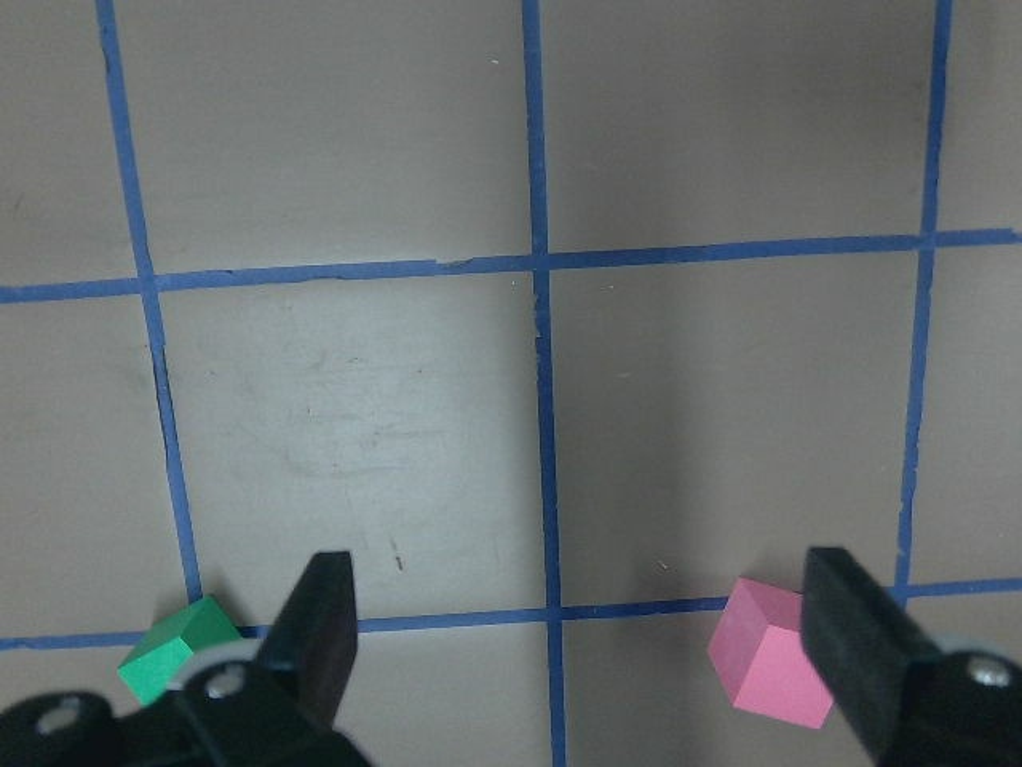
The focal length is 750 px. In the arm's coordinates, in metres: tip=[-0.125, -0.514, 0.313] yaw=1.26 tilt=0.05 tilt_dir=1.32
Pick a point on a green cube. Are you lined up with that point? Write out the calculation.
Green cube: at (200, 627)
Spot straight below the gripper: (530, 341)
Gap right in the image: about -0.213 m
Gap up in the image: about -0.175 m
Image right, in the arm's axes = (cos(yaw), sin(yaw)) = (cos(1.26), sin(1.26)) = (0.306, 0.952)
Image up, in the arm's axes = (-sin(yaw), cos(yaw)) = (-0.952, 0.306)
Move = gap right * image right + gap up * image up = -0.213 * (0.306, 0.952) + (-0.175) * (-0.952, 0.306) = (0.101, -0.256) m
Target = tip + move = (-0.125, -0.514) + (0.101, -0.256) = (-0.024, -0.770) m
Length of the move = sqrt(0.101^2 + (-0.256)^2) = 0.275 m
Lined up (within 0.02 m)? 0.275 >= 0.02, so no
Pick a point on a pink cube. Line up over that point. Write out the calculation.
Pink cube: at (764, 670)
Spot straight below the gripper: (530, 341)
Gap right in the image: about 0.139 m
Gap up in the image: about -0.198 m
Image right, in the arm's axes = (cos(yaw), sin(yaw)) = (cos(1.26), sin(1.26)) = (0.306, 0.952)
Image up, in the arm's axes = (-sin(yaw), cos(yaw)) = (-0.952, 0.306)
Move = gap right * image right + gap up * image up = 0.139 * (0.306, 0.952) + (-0.198) * (-0.952, 0.306) = (0.231, 0.072) m
Target = tip + move = (-0.125, -0.514) + (0.231, 0.072) = (0.106, -0.442) m
Length of the move = sqrt(0.231^2 + 0.072^2) = 0.242 m
Lined up to begin with (within 0.02 m)? 0.242 >= 0.02, so no
